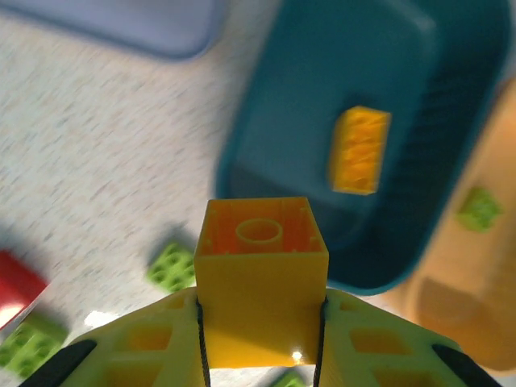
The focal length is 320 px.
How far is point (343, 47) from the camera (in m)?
0.253
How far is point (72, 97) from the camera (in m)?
0.212
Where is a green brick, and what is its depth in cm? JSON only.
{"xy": [480, 210], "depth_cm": 28.6}
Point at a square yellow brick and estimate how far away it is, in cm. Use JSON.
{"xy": [260, 277], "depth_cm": 7.5}
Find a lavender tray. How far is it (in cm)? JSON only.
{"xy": [122, 24], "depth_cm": 21.1}
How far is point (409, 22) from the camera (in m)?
0.262
